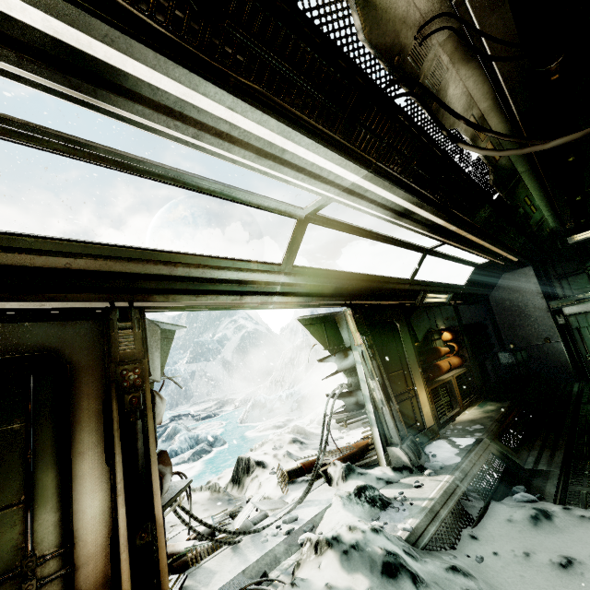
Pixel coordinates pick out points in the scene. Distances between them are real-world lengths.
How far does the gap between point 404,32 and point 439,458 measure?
5.49 m

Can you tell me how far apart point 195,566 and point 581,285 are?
12541 millimetres

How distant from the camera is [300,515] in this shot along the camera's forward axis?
388cm

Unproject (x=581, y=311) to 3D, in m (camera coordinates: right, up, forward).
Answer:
(9.22, -0.52, 9.50)

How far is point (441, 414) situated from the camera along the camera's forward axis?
21.8 ft

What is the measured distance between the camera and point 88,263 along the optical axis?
2.35 metres

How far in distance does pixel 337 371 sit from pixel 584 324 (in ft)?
31.0

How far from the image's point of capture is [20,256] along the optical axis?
2068 millimetres

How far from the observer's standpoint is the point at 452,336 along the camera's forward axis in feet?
26.3

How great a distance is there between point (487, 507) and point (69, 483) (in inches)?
183

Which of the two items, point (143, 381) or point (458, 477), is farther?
point (458, 477)

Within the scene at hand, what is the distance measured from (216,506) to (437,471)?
4041 mm

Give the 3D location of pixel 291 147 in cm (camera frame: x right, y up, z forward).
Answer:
(-3, 119, 236)

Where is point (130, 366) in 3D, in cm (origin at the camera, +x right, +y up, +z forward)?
(-135, -59, 242)

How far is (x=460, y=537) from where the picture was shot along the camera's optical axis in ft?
10.8

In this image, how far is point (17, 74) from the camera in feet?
4.86

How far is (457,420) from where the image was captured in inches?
258

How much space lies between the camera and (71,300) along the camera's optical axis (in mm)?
2402

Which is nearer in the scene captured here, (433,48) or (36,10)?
(36,10)

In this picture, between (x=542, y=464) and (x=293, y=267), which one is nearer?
(x=293, y=267)

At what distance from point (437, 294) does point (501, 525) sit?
16.9 ft

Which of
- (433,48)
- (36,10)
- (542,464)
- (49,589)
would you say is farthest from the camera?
(542,464)

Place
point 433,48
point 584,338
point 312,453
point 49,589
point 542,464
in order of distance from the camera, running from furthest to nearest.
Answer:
point 584,338
point 312,453
point 542,464
point 433,48
point 49,589
